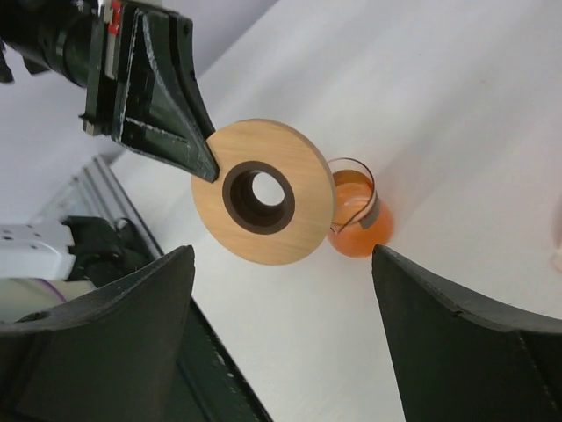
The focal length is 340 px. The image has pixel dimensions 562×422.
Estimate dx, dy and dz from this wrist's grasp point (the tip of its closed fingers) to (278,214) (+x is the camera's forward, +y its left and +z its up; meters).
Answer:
(0.125, 0.001, 0.013)

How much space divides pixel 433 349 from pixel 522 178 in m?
0.426

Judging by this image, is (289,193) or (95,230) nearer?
(289,193)

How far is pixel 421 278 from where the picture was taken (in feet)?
0.329

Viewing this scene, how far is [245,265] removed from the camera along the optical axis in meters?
0.517

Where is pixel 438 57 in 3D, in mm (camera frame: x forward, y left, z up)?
(522, -242, 232)

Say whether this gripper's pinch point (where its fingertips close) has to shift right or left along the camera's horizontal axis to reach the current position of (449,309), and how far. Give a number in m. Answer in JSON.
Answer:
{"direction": "right", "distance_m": 0.040}

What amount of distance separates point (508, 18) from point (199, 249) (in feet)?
1.921

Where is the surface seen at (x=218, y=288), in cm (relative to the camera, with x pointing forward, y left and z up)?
(51.9, 9.5, -11.9)

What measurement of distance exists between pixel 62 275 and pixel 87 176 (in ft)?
1.169

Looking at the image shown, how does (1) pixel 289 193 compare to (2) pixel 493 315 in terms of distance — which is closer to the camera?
(2) pixel 493 315

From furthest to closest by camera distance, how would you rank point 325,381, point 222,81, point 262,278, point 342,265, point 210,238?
1. point 222,81
2. point 210,238
3. point 262,278
4. point 342,265
5. point 325,381

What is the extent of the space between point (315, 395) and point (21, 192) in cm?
69.4

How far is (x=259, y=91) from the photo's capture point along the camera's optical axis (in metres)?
0.634

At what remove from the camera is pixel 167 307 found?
11.4 cm

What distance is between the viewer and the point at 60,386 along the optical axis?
0.204 feet

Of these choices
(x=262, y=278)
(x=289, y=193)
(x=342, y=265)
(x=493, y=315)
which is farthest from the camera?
(x=262, y=278)

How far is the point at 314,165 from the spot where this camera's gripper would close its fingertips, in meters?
0.106

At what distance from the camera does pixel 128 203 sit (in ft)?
2.155

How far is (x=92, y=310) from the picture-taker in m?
0.079

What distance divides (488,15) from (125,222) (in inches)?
27.13

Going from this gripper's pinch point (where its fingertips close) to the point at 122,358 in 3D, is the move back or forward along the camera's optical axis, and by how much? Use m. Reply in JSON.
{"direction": "back", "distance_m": 0.066}

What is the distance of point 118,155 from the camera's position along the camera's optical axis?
0.774 metres

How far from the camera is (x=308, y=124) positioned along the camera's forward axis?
1.858ft

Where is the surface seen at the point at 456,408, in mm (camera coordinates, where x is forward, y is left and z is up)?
(78, -41, -46)

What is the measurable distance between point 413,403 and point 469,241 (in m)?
0.366

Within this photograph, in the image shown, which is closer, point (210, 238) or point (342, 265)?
point (342, 265)
